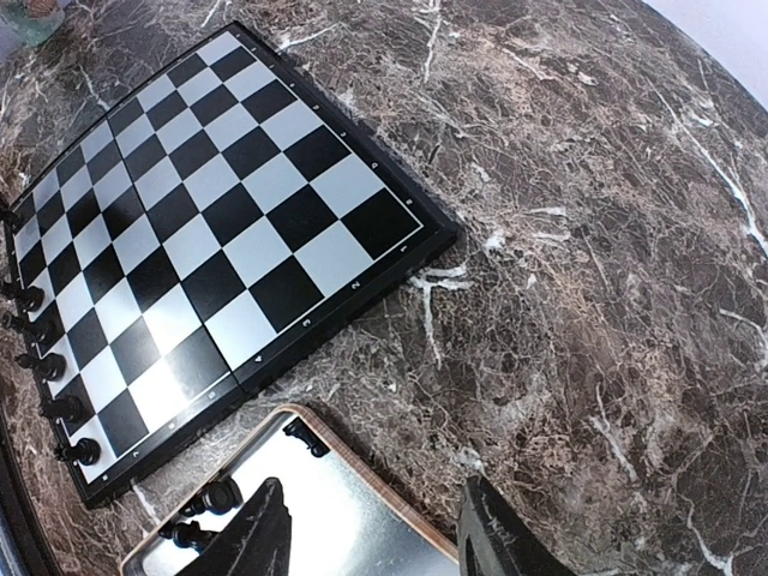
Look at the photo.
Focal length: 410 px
- L/R offset to the tray near (360, 474) from the tips in centimetres?
- left: 0.7 centimetres
- How far is the tray near (360, 474) from me, looking through this camera in centimetres?
- 18.6 centimetres
